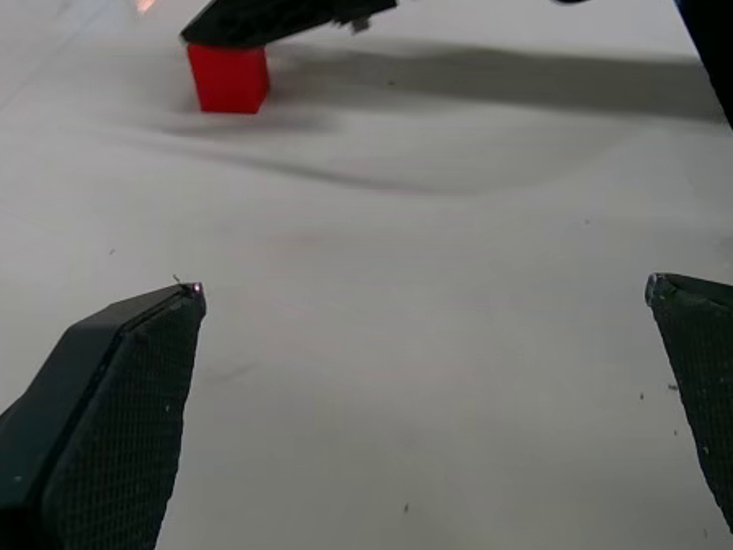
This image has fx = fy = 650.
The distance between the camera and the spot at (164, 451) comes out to 83 mm.
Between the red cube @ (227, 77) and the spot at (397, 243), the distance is 134 mm.
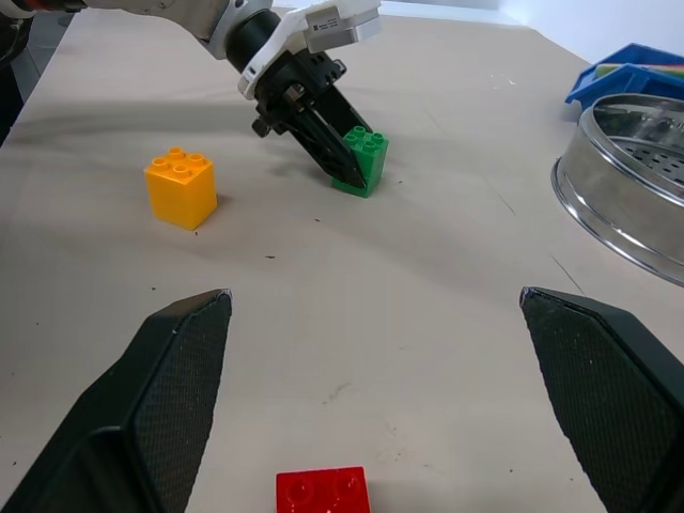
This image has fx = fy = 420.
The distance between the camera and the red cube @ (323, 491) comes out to 141 mm.
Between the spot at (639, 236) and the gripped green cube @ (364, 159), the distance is 218 mm.
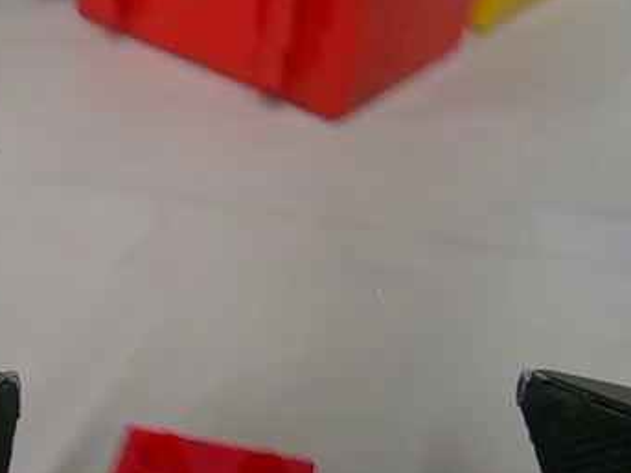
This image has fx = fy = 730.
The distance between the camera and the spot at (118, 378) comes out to 154 mm.
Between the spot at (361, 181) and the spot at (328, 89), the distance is 46 mm.
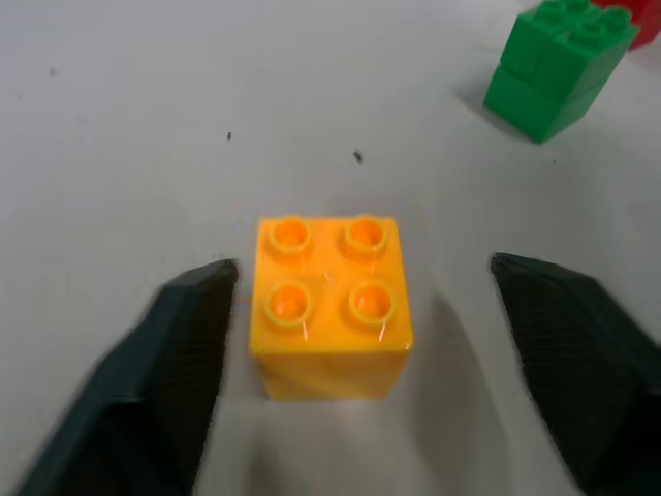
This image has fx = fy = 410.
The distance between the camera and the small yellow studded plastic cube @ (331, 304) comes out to 88 mm.
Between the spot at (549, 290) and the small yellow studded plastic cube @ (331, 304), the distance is 43 mm.
